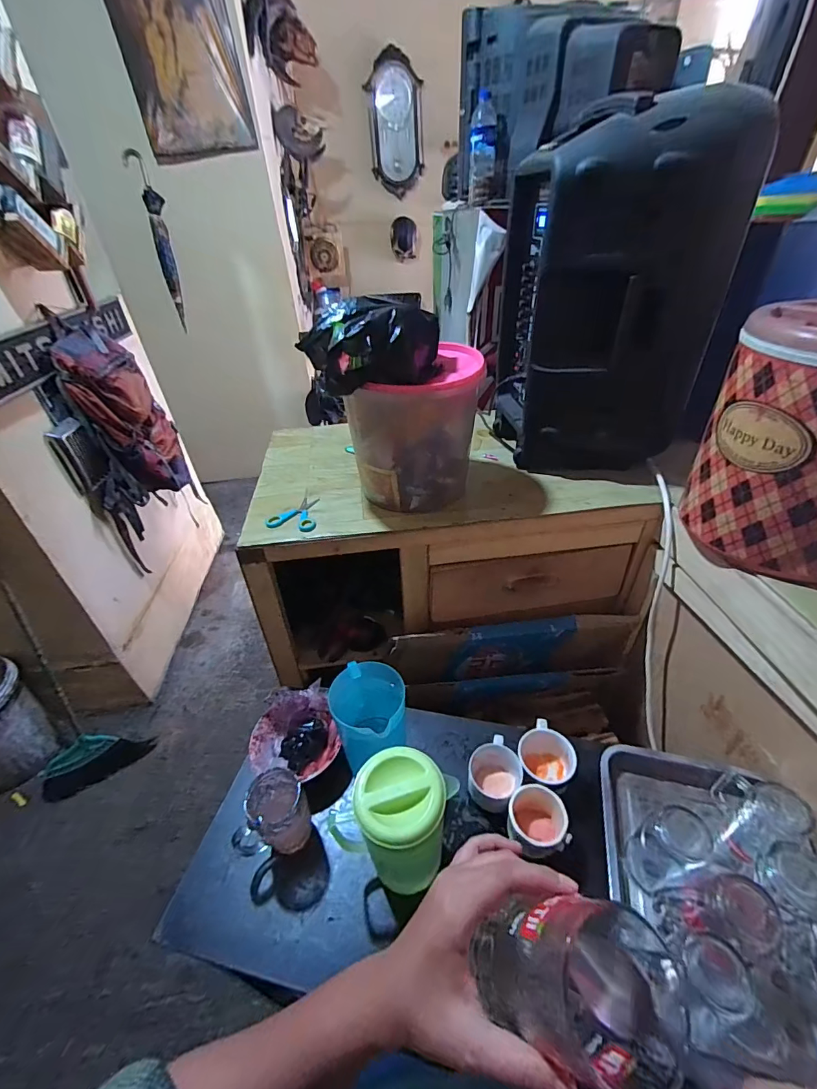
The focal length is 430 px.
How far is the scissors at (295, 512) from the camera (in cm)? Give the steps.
Edges: (265, 524), (316, 524)
Physical span across the line of sight ≈ 9.9 cm
Apparent span = 316 − 265 = 51 px
Depth = focal length × physical span ÷ apparent span = 430 × 9.9 ÷ 51 = 83.5 cm
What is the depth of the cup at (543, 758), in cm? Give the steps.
Edges: (521, 736), (571, 779)
Physical span across the line of sight ≈ 10.5 cm
Apparent span = √((571 − 521)² + (779 − 736)²) = 66 px
Depth = focal length × physical span ÷ apparent span = 430 × 10.5 ÷ 66 = 68.4 cm
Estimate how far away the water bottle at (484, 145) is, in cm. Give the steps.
Edges: (484, 87), (481, 203)
Physical span across the line of sight ≈ 32.0 cm
Apparent span = √((484 − 481)² + (203 − 87)²) = 116 px
Depth = focal length × physical span ÷ apparent span = 430 × 32.0 ÷ 116 = 118.6 cm
